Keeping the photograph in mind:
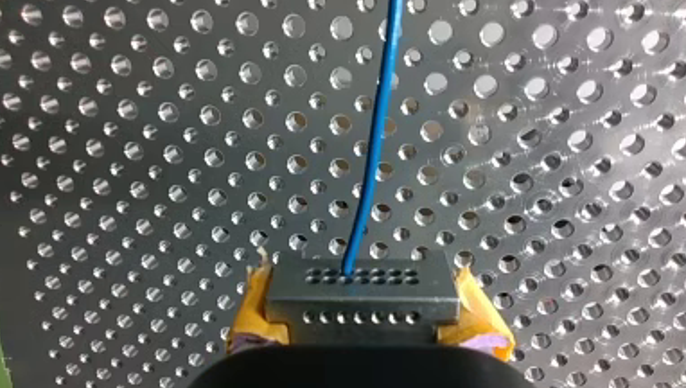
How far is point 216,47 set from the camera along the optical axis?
236mm

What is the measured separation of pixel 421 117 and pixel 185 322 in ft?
0.56

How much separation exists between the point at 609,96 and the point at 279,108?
0.448ft

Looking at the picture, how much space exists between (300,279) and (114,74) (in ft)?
0.58

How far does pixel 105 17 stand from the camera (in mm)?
241

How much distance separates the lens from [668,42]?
203 millimetres

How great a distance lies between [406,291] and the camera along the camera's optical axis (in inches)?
4.43

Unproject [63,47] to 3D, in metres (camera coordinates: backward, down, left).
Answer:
(-0.249, -0.066, 0.126)

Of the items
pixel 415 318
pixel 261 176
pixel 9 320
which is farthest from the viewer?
pixel 9 320

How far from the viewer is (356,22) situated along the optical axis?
222mm

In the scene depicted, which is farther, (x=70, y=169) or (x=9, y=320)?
(x=9, y=320)

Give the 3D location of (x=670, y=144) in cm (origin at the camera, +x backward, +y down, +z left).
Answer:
(-21.6, -2.0, -13.2)

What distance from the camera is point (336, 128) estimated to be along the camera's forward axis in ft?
0.79

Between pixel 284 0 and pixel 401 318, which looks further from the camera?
pixel 284 0

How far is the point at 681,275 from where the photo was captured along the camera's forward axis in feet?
0.77

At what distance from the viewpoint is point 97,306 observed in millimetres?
302

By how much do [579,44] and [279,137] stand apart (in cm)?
13.0

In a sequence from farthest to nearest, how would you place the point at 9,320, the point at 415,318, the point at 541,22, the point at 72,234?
the point at 9,320 → the point at 72,234 → the point at 541,22 → the point at 415,318

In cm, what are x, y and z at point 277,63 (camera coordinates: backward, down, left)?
(-23.4, -5.6, 2.8)

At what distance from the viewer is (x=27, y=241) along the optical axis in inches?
11.59

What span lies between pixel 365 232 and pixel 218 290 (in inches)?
3.40

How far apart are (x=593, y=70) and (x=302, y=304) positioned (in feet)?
0.53

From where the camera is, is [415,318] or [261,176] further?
[261,176]
